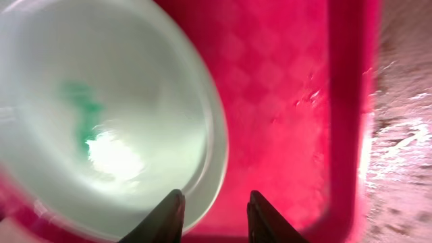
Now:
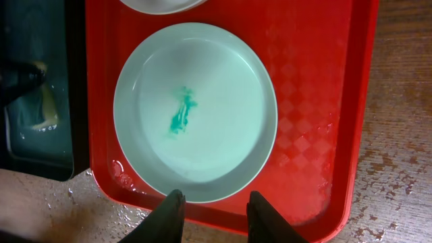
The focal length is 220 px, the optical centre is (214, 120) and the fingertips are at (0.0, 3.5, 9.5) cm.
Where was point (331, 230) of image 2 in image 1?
[341, 238]
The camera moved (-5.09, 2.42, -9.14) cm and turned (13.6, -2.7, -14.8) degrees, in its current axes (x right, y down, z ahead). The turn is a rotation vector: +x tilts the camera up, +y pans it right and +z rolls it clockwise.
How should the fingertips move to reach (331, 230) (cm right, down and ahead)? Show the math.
In image 1: (341, 238)
Lens distortion: small
Corrected for the turn = (341, 238) rotated by (-13.6, 2.7, 14.8) degrees = (333, 362)
Parallax in y = 362 - 230 = 132 px
Pixels from centre = 362 - 120 = 242 px
Depth = (focal length * move down - pixels from centre * move ahead) / parallax = (220 * 2.42 - 242 * (-9.14)) / 132 = (532.4 - (-2211.88)) / 132 = 2744.28 / 132 = 20.8 cm
Right of the camera ~ 11.3 cm
Down from the camera ~ 10.5 cm
From the fingertips = (right, down, depth) - fingertips = (11.3, 10.5, 20.8) - (0.0, 3.5, 9.5) = (11.3, 7.0, 11.3) cm
Between the fingers? no
